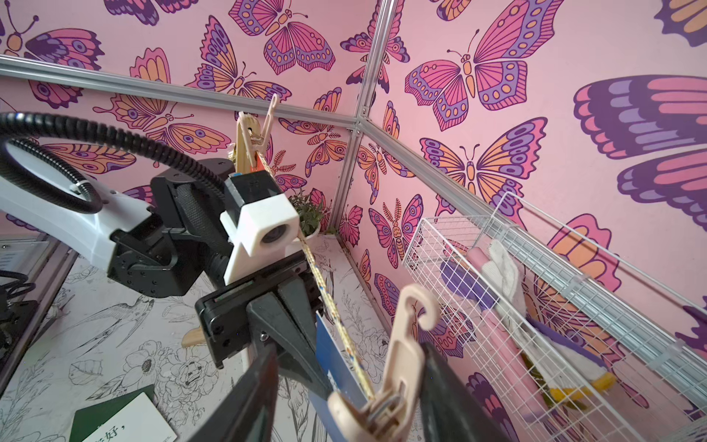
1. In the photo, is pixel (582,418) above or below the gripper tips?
Below
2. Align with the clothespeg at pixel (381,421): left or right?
Right
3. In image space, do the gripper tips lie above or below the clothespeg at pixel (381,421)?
Above
